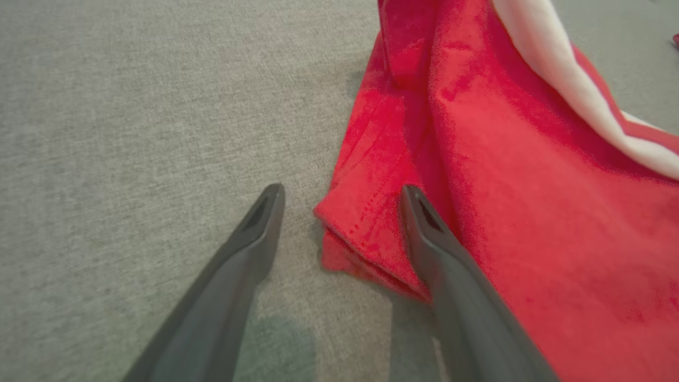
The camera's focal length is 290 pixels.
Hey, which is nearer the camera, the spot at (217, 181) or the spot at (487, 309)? the spot at (487, 309)
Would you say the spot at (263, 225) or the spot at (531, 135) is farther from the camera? the spot at (531, 135)
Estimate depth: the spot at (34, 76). 11.4 cm
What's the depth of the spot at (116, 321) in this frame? 8.1 cm
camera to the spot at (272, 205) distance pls 9.0 cm
